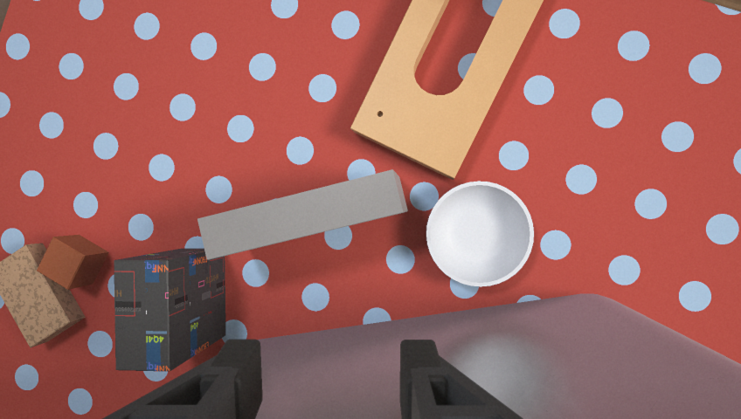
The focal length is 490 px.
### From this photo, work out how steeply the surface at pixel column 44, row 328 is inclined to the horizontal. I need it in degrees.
0°

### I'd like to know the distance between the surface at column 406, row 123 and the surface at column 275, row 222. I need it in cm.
13.3 centimeters

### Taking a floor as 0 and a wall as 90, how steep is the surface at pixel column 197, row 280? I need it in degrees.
90°

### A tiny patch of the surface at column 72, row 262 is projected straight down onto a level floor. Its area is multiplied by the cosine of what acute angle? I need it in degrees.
0°

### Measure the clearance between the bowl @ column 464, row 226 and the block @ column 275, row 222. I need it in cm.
1.9 centimeters

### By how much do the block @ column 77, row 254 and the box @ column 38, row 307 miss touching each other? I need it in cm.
0.6 centimeters

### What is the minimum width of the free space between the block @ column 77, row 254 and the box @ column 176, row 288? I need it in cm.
7.0 centimeters

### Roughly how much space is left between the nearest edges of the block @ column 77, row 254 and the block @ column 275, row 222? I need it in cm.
12.9 centimeters

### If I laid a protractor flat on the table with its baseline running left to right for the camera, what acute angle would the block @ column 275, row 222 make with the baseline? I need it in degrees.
14°

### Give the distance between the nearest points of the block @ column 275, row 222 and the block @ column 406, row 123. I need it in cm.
1.7 centimeters

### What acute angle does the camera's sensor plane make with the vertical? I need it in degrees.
83°

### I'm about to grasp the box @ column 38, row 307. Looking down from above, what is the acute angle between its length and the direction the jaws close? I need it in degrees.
58°

